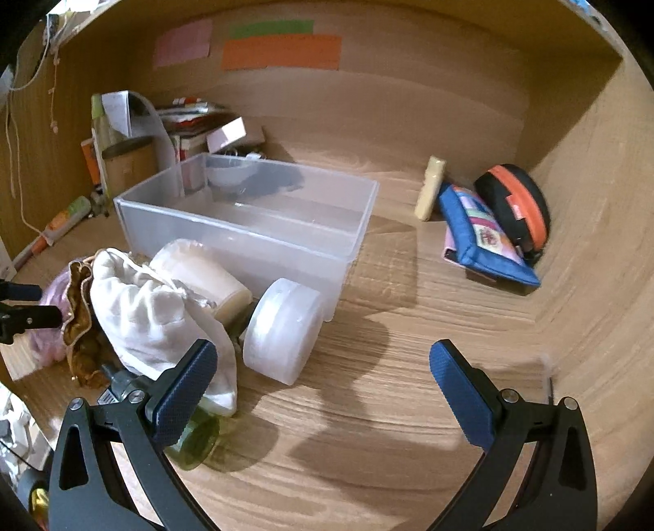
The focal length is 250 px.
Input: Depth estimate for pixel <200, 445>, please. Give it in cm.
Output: 10.3cm.
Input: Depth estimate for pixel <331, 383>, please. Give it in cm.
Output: 16.6cm.
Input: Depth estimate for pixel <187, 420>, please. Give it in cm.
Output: 7.1cm.
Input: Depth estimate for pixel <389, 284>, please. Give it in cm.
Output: 25.1cm.
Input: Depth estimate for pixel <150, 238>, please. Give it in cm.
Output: 21.4cm.
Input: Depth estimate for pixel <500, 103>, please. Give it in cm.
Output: 25.3cm.
